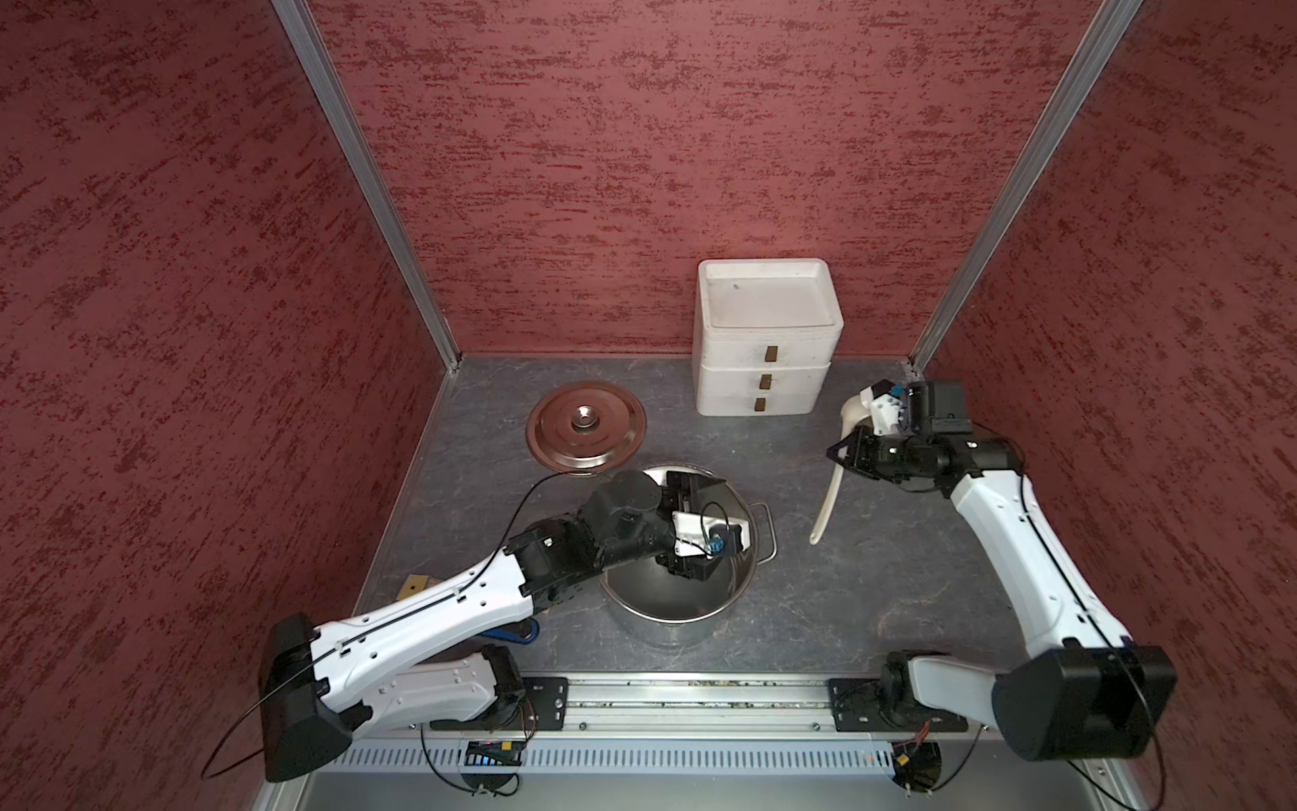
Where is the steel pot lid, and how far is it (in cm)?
(579, 428), 108.0 cm
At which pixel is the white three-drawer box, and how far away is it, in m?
(766, 332), 0.933 m
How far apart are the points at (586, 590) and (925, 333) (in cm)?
105.8
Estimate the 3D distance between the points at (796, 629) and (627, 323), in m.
0.750
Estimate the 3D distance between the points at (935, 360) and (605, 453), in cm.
84.8
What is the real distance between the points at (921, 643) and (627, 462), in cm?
62.3
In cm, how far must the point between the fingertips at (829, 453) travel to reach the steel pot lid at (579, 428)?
53.6
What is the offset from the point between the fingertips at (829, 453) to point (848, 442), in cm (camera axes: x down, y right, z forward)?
-2.1, 1.5, -4.3
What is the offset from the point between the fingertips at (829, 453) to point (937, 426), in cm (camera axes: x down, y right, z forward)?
-5.3, 6.7, -19.7
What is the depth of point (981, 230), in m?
0.990
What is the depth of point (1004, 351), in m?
0.969
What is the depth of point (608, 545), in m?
0.513
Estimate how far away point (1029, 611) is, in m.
0.447
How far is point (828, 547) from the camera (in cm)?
92.2
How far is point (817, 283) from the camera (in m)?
1.042
